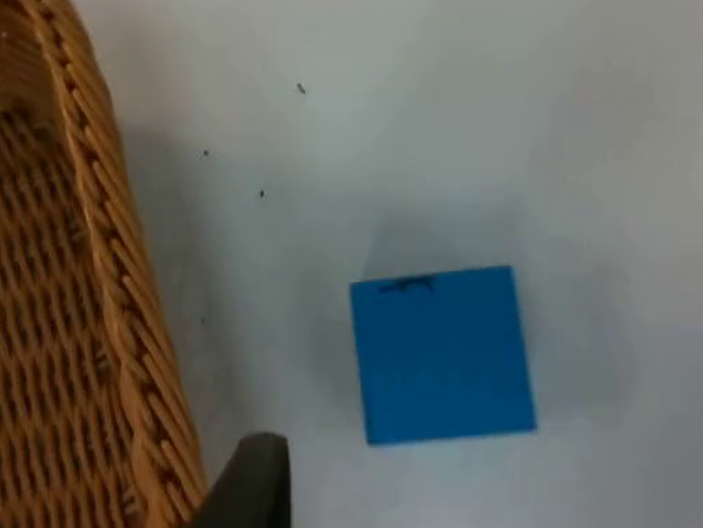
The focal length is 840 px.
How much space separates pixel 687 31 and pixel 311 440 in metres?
0.205

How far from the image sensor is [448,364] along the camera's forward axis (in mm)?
251

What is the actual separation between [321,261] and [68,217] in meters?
0.095

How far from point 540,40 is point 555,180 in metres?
0.055

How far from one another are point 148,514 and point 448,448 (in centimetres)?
10.6

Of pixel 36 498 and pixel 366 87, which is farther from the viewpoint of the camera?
pixel 366 87

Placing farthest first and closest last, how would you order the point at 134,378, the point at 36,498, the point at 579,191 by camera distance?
the point at 579,191, the point at 36,498, the point at 134,378

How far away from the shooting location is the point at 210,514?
92 millimetres

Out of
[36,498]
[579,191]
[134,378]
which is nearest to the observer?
[134,378]

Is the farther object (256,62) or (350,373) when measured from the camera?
(256,62)

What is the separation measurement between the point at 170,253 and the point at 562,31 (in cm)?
17.0

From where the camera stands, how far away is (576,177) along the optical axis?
312 millimetres

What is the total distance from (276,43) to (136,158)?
7.1 cm

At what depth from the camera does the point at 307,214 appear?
0.315 metres

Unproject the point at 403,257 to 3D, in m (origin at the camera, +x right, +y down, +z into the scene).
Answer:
(0.019, -0.002, 0.310)

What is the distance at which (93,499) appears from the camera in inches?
11.45

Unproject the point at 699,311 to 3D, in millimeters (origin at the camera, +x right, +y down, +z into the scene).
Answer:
(121, 17, 300)

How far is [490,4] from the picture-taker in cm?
32.7

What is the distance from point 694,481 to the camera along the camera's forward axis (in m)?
0.289

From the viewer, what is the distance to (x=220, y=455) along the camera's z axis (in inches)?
11.79

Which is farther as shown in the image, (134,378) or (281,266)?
(281,266)

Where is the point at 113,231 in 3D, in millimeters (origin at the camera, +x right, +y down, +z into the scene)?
(-71, -10, 251)

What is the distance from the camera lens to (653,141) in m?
0.313
